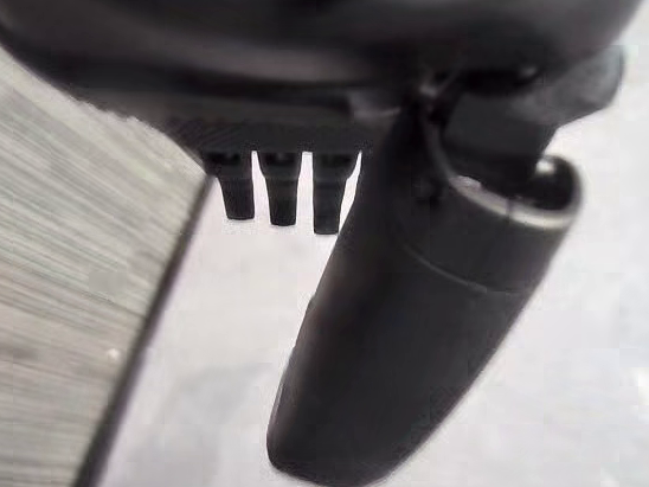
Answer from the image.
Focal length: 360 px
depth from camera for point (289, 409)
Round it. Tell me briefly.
The camera is 13cm from point (289, 409).
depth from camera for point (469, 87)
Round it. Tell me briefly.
The camera is 6cm from point (469, 87).
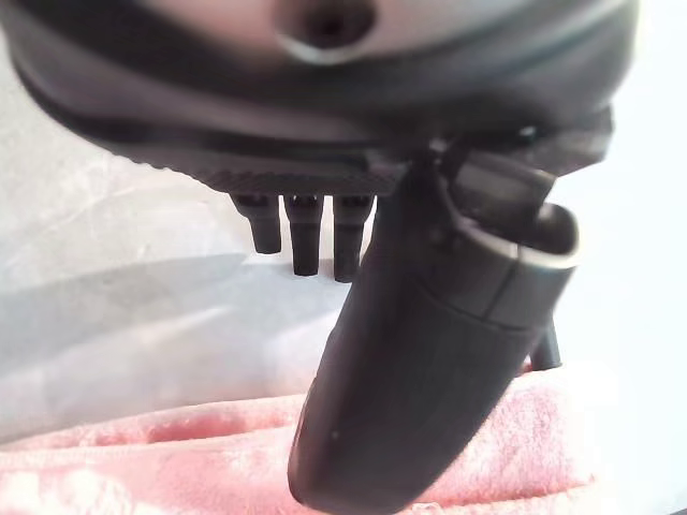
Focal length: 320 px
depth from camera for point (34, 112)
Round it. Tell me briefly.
The camera is 19cm from point (34, 112).
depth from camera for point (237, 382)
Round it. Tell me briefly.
The camera is 18cm from point (237, 382).
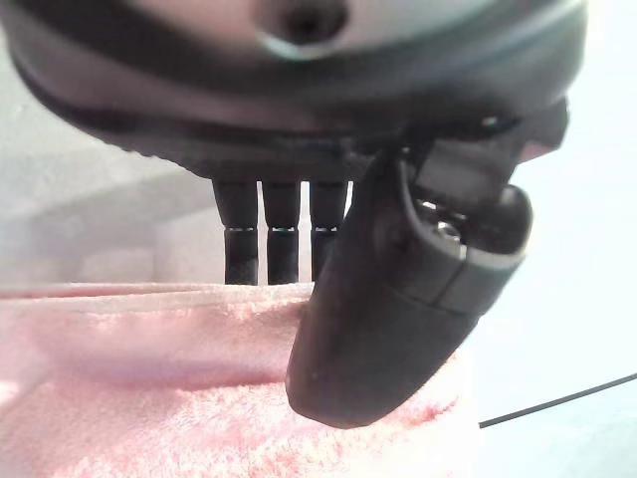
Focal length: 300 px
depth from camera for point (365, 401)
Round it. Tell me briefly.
The camera is 9cm from point (365, 401).
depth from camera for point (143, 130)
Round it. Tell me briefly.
The camera is 6cm from point (143, 130).
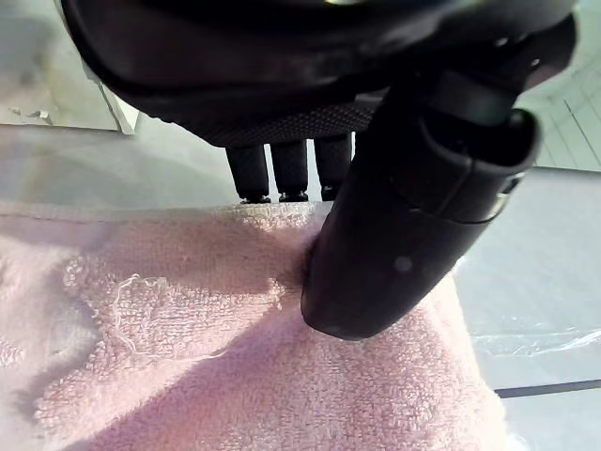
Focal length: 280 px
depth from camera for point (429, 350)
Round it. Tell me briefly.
The camera is 10cm from point (429, 350).
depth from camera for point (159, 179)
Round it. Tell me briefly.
The camera is 25cm from point (159, 179).
